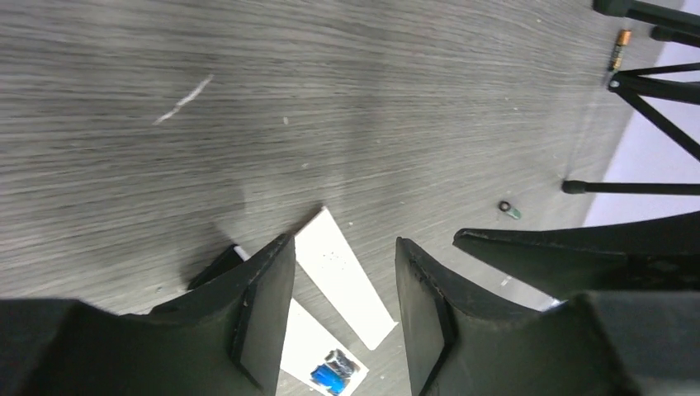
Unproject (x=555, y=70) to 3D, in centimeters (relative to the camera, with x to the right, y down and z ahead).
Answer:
(18.1, -11.3, 31.1)

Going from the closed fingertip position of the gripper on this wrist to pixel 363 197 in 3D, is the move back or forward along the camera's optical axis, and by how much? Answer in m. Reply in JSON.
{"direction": "forward", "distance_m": 0.058}

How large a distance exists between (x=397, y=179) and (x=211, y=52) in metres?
0.131

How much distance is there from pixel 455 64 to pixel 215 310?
19.9 centimetres

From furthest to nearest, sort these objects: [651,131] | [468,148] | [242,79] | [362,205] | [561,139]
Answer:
[651,131], [561,139], [468,148], [362,205], [242,79]

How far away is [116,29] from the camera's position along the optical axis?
10.4 centimetres

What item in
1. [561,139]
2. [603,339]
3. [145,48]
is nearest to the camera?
[603,339]

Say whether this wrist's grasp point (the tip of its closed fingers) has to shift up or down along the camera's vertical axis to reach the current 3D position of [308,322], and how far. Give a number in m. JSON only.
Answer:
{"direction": "down", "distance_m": 0.045}

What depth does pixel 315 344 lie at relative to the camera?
7.63 inches

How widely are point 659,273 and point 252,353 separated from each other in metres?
0.146

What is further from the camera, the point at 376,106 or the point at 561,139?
the point at 561,139

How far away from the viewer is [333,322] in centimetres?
23.8

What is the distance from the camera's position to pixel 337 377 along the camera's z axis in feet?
0.735

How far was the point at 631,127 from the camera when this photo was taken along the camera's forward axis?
57.5cm

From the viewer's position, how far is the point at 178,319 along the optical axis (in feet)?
0.203

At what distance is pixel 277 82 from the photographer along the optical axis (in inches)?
5.68

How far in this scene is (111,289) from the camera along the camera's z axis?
0.132 metres

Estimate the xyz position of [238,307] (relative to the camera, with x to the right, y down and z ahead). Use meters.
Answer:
(-0.024, 0.024, 0.078)

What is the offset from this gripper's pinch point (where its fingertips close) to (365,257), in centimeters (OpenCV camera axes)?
(1.3, 2.0, 8.3)

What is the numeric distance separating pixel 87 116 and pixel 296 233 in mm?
101

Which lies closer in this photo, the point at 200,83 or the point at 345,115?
the point at 200,83

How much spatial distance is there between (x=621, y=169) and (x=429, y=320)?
68.4 centimetres

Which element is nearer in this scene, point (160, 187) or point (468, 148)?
point (160, 187)

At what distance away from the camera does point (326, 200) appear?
0.619 feet

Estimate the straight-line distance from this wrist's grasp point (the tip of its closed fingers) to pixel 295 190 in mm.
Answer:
40

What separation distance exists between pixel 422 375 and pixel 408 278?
2.9 centimetres

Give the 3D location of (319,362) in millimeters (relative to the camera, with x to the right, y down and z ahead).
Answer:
(-17, 94, 204)
